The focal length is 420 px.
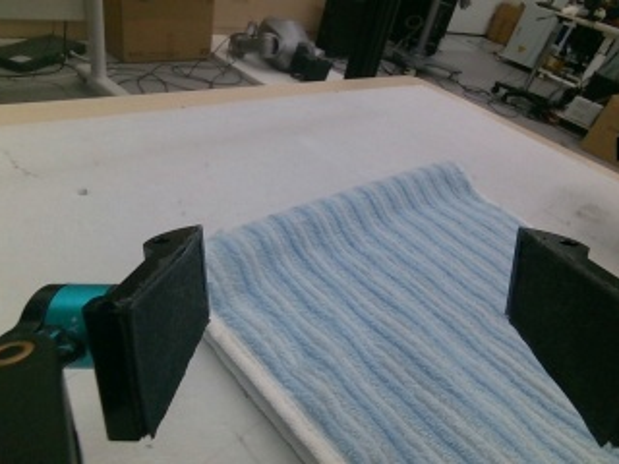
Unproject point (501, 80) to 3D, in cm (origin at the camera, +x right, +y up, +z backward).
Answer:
(164.4, 129.6, -353.4)

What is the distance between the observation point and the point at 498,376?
20.6 centimetres

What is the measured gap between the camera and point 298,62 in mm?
2399

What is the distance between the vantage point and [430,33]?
341.1 centimetres

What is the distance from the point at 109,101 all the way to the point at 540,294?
1.192 ft

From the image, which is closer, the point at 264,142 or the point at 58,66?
the point at 264,142

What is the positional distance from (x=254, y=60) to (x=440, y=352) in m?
2.593

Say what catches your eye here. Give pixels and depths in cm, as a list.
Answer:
- towel (391, 319): 22.1 cm

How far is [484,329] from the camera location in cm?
23.1

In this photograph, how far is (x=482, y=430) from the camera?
0.180 meters

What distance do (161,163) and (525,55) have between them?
172.03 inches

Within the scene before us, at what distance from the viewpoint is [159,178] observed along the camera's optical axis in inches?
10.90

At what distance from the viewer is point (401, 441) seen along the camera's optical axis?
0.168 m

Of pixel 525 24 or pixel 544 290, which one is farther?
pixel 525 24

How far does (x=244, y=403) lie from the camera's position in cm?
16.6

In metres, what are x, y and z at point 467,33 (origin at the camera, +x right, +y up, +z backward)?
(1.669, 2.098, -4.385)

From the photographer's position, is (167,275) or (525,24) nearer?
(167,275)

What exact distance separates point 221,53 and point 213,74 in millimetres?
365
